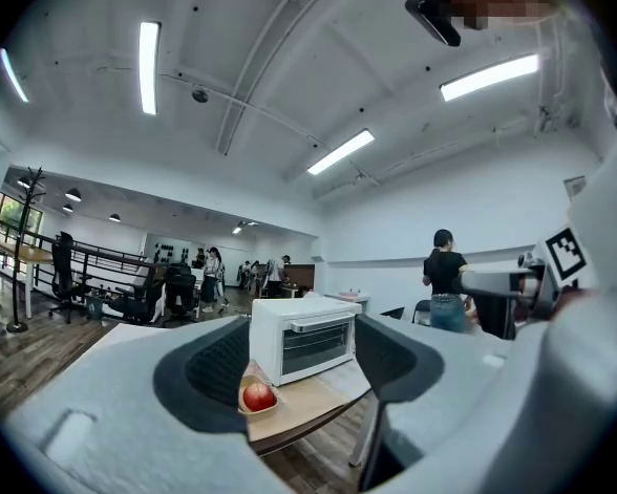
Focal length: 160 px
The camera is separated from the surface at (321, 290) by 13.3 ft.
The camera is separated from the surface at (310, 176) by 11.8 ft.
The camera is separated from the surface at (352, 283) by 11.6 ft.
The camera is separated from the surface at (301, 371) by 1.6 ft.
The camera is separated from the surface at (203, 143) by 8.3 ft.
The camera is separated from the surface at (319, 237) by 14.0 ft.
